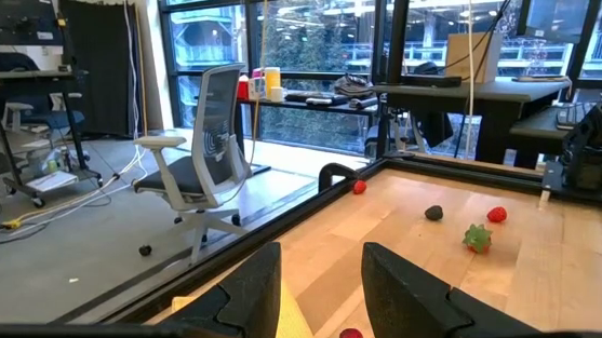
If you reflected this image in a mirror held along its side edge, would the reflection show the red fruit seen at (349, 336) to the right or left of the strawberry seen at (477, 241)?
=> right
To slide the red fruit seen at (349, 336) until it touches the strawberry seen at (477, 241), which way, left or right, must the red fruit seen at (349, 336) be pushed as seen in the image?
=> right
